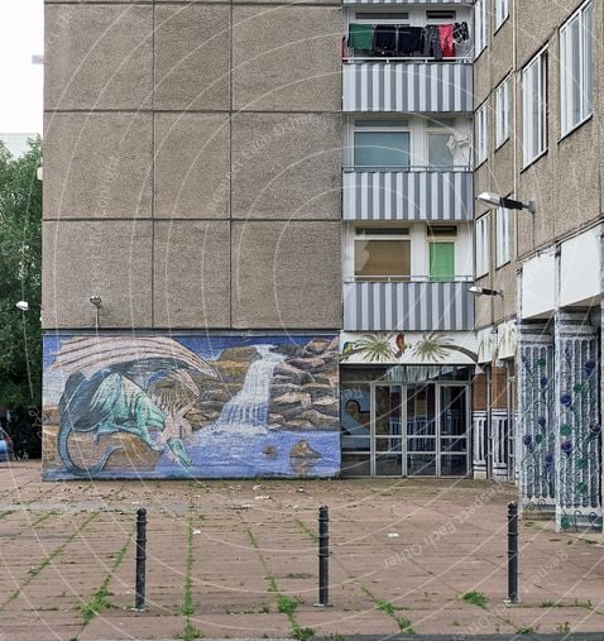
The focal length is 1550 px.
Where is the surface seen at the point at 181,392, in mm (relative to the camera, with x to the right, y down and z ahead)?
(-3207, 1915, 41531)

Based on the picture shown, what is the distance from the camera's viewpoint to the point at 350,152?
43.0 meters

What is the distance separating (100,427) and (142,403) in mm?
1281

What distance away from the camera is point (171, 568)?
60.4ft

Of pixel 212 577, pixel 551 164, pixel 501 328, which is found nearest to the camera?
pixel 212 577

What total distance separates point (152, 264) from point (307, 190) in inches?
182

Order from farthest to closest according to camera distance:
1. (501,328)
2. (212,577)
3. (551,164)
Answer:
(501,328) → (551,164) → (212,577)

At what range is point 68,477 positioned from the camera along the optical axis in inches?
1644

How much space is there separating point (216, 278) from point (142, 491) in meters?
6.74

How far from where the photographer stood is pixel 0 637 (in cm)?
1288

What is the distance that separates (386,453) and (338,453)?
229 centimetres

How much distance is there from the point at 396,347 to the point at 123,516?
1598 centimetres

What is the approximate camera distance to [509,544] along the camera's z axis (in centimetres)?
1501

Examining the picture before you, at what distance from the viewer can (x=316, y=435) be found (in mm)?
42020

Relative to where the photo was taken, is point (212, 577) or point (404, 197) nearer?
point (212, 577)

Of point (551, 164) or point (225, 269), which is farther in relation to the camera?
point (225, 269)

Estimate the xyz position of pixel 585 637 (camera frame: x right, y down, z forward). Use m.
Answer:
(2.30, 2.58, 12.59)

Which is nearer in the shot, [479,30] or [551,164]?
[551,164]

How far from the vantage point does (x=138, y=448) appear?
41619 millimetres

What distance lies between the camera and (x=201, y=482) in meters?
41.0

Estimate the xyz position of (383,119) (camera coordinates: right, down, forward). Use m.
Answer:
(2.28, -5.62, 43.41)

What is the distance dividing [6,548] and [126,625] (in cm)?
823

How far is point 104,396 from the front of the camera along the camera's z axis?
4160cm
